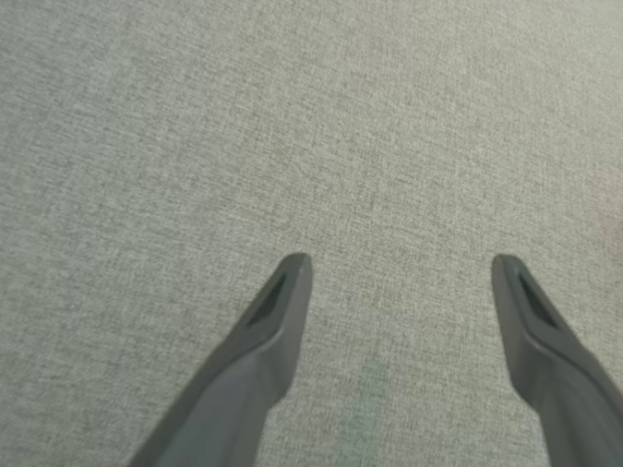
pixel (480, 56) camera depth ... 8.1 inches
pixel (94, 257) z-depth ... 5.2 inches
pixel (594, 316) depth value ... 6.5 inches
